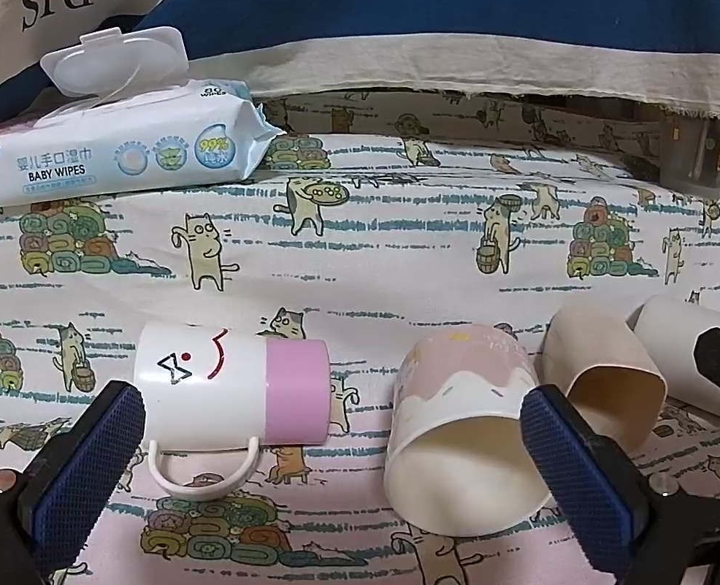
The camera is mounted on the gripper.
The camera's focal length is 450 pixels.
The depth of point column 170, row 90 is 10 in.
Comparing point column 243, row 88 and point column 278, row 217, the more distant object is point column 243, row 88.
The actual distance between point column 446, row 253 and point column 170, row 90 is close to 8 in.
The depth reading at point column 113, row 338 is 11 in.
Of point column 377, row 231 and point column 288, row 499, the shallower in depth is point column 288, row 499.
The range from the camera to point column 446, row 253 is 12 in.
